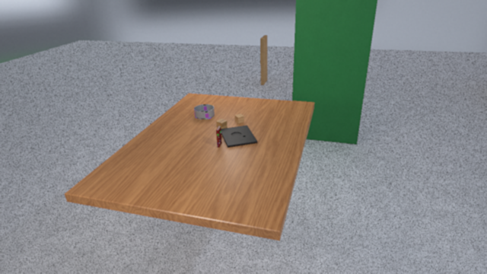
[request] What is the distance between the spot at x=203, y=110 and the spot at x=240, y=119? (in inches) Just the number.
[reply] 7.7
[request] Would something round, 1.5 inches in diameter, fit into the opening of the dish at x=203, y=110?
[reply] Yes.
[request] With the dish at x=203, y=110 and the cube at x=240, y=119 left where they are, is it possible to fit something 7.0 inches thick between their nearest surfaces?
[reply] No.
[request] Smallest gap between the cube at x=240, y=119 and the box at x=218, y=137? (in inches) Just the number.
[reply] 6.4
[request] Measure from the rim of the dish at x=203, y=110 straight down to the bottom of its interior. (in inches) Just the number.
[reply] 1.2
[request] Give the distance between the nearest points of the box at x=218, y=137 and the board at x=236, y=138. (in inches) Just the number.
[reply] 0.4
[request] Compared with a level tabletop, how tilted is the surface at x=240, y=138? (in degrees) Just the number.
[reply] 3
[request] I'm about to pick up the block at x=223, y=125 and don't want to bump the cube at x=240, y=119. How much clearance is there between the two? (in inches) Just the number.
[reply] 2.0
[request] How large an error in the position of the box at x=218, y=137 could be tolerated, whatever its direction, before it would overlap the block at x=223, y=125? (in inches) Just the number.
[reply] 4.0
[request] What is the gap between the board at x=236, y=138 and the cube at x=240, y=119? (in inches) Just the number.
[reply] 1.5
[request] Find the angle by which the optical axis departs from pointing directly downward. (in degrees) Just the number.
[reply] 63
